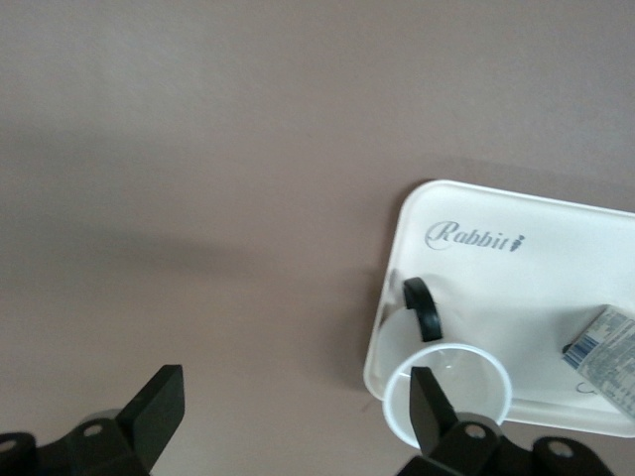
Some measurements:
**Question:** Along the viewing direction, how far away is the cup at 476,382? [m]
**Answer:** 0.326 m

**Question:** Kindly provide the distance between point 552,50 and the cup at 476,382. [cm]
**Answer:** 27.9 cm

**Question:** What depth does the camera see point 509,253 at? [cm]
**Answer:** 34.5 cm

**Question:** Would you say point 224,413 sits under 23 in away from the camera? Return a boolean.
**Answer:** True

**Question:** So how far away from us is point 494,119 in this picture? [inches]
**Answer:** 12.5 in

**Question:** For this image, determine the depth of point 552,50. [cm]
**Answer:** 30.4 cm

